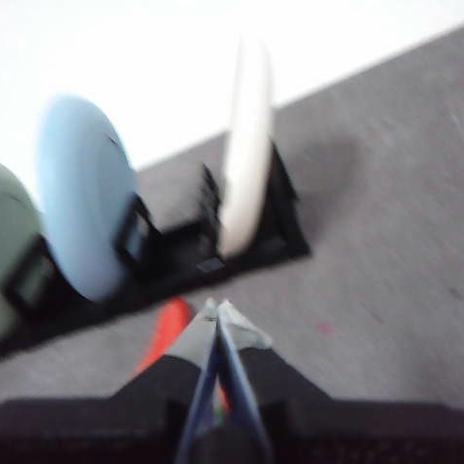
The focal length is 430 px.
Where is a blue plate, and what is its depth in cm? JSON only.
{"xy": [87, 178], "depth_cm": 36.9}
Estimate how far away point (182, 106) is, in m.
0.73
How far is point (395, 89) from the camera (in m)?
0.60
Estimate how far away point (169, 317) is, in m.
0.38
